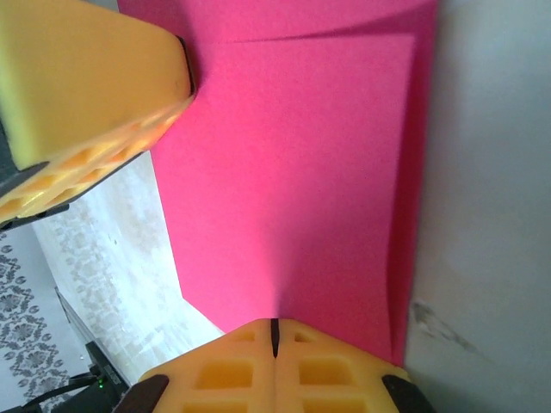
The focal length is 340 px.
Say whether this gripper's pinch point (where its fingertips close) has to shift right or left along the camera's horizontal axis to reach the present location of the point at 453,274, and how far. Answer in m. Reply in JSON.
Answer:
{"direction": "right", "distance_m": 0.027}

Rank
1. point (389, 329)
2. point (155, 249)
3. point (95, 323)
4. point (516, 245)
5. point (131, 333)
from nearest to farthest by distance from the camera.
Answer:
point (516, 245) < point (389, 329) < point (155, 249) < point (131, 333) < point (95, 323)

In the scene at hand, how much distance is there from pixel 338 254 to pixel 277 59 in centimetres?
4.0

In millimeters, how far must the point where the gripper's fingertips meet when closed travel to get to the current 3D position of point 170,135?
67

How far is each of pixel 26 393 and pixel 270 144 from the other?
763mm

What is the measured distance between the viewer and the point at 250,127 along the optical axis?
0.07 metres

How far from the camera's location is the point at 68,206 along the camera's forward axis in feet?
0.39

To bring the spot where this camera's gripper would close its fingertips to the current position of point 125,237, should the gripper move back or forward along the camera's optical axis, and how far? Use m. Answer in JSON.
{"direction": "forward", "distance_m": 0.083}

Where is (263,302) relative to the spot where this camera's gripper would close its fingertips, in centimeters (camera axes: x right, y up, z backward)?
(-0.4, 0.9, -0.2)

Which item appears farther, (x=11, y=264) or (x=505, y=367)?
(x=11, y=264)

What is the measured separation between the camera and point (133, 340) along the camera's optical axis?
252 mm

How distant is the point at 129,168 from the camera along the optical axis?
13.9 cm

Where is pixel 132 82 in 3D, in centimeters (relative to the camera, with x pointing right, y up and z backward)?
(-3.0, 2.7, -7.1)

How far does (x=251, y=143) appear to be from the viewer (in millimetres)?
77

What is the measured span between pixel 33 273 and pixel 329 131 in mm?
680

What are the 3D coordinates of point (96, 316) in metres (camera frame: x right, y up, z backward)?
(-0.186, -0.110, -0.349)

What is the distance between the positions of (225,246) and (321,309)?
3.6 centimetres

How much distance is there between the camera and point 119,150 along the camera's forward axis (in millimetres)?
87

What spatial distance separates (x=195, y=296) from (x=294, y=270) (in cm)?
6.4

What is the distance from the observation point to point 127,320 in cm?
24.3

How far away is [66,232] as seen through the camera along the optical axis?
31.1cm

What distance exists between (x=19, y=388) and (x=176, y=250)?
68.3 centimetres

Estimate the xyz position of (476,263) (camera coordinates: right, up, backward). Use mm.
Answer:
(30, -8, -50)

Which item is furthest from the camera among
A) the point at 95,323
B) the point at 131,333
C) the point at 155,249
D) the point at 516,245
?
the point at 95,323

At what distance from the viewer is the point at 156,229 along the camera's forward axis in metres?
0.14
